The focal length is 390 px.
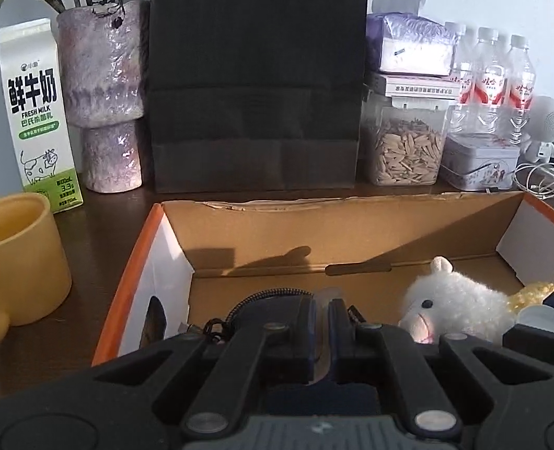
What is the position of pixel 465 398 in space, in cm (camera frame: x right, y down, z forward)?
(3.9, 3.8, 7.0)

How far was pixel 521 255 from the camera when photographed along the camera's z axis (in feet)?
1.000

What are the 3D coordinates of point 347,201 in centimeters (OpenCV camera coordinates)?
(5.5, -1.8, 30.3)

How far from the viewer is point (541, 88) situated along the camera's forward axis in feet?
1.801

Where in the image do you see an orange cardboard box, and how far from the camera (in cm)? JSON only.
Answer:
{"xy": [137, 276], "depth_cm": 21.8}

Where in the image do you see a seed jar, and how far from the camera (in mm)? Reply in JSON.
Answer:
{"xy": [405, 146], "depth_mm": 466}

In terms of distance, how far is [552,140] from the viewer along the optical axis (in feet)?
1.779

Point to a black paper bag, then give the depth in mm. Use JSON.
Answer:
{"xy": [255, 57], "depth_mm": 419}

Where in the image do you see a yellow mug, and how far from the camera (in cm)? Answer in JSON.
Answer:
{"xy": [9, 261], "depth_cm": 23.9}

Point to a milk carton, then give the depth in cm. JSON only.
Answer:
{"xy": [40, 109], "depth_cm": 37.2}

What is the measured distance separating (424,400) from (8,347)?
307 millimetres

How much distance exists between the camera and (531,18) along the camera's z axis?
48.7 centimetres

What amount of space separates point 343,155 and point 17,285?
1.260ft

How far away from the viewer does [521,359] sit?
0.241 feet

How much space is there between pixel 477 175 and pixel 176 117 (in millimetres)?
394

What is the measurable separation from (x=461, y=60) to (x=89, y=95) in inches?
20.16

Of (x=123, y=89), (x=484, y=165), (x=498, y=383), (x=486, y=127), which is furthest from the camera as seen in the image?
(x=486, y=127)

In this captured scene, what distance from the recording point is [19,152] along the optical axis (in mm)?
372

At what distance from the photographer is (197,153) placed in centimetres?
46.5

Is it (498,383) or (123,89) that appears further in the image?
(123,89)

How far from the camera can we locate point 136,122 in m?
0.462

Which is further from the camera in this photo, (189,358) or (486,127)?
(486,127)
